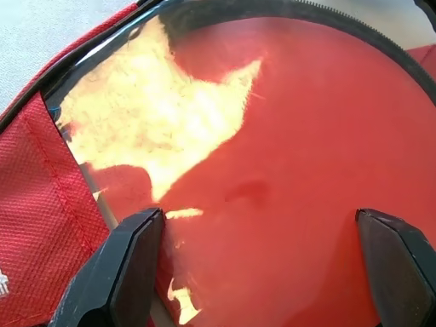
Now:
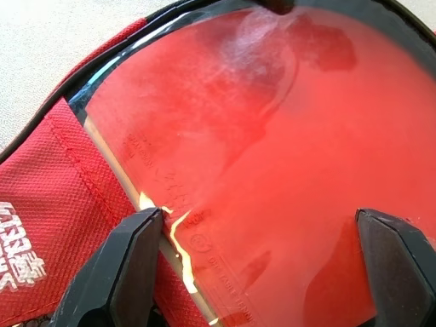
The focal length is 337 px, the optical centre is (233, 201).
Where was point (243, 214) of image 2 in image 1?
[218, 241]
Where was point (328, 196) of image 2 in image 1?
[311, 228]
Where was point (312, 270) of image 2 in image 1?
[287, 306]
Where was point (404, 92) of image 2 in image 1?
[404, 120]
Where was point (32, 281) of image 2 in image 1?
out of view
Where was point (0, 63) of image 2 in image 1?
out of view
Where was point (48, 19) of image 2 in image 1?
[48, 27]
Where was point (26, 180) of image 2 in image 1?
[2, 192]
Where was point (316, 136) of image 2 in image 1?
[304, 163]
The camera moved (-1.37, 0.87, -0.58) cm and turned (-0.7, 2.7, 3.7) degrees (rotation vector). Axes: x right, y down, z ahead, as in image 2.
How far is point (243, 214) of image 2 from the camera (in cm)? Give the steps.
Match in image 1: (218, 241)
Lens distortion: small
Corrected for the turn = (218, 241) rotated by (0.7, -2.7, -3.7) degrees = (205, 238)
Disparity in x = 205 - 243 = -38 px
Pixels from centre = 205 - 233 = -28 px
Depth = (focal length * move right - pixels from centre * move ahead) / disparity = (337 * (-1.37) - (-28) * (-0.58)) / (-38) = (-461.69 - 16.24) / (-38) = -477.93 / (-38) = 12.6 cm
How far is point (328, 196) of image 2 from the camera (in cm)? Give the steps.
Match in image 1: (311, 228)
Lens distortion: small
Corrected for the turn = (311, 228) rotated by (0.7, -2.7, -3.7) degrees = (296, 219)
Disparity in x = 296 - 328 = -32 px
Pixels from centre = 296 - 233 = 63 px
Depth = (focal length * move right - pixels from centre * move ahead) / disparity = (337 * (-1.37) - 63 * (-0.58)) / (-32) = (-461.69 - (-36.54)) / (-32) = -425.15 / (-32) = 13.3 cm
